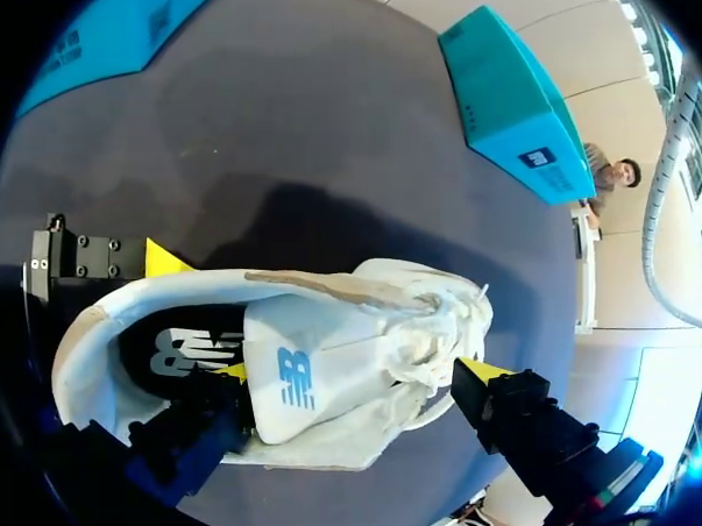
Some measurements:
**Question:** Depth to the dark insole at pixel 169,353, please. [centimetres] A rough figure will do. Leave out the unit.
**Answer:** 10

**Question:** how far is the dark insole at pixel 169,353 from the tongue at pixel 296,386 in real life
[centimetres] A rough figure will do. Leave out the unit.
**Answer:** 8

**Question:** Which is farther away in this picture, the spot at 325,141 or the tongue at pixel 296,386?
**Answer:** spot at 325,141

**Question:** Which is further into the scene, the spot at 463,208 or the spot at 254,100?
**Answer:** spot at 463,208

